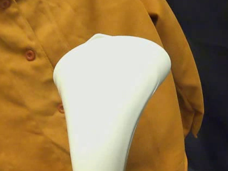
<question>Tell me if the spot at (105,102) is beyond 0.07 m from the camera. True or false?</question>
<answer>true</answer>
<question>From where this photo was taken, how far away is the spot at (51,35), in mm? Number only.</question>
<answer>234</answer>
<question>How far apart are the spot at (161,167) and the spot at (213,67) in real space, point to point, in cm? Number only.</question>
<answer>56</answer>
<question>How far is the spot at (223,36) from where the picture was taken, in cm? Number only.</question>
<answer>57</answer>
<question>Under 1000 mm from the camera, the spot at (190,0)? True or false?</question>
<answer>true</answer>
